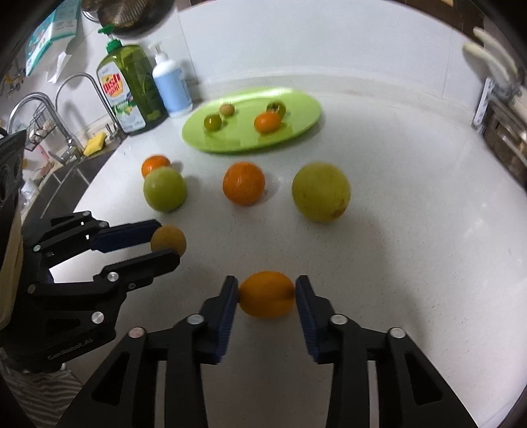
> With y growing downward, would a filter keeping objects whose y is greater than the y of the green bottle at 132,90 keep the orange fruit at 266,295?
Yes
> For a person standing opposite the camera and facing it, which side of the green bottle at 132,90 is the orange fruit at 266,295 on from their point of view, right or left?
Left
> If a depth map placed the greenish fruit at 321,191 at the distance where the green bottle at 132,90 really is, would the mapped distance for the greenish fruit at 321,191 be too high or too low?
Too high
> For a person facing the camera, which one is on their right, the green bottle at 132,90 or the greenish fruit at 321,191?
The green bottle
